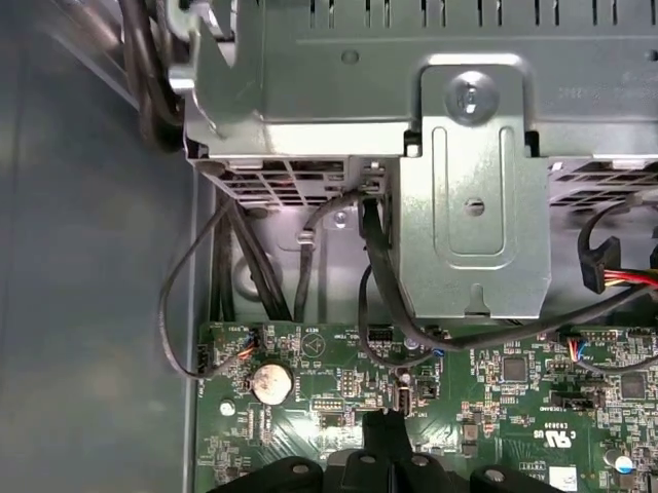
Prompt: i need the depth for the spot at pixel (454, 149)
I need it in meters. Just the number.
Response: 0.132

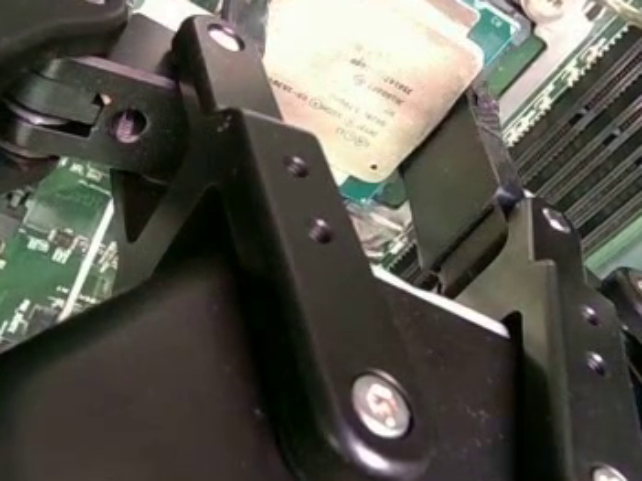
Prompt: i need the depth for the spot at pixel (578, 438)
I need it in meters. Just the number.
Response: 0.080

